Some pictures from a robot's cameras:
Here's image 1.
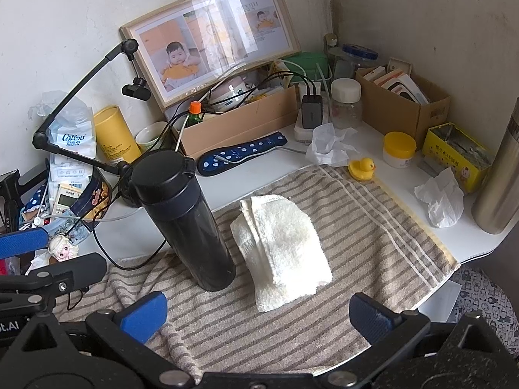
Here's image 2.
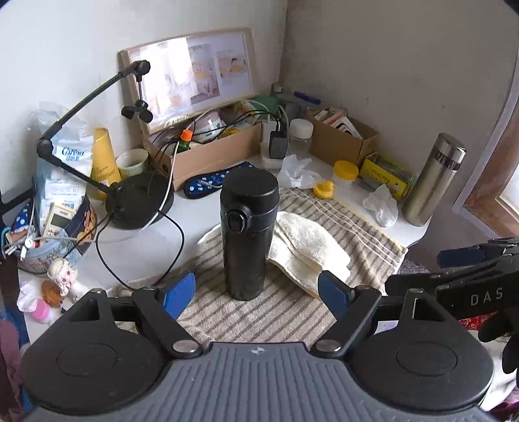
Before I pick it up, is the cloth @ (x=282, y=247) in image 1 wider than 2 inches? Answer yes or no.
Yes
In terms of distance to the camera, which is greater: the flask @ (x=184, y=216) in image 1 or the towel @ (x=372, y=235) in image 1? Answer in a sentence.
That's the towel.
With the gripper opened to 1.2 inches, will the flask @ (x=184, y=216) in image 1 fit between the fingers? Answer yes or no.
No
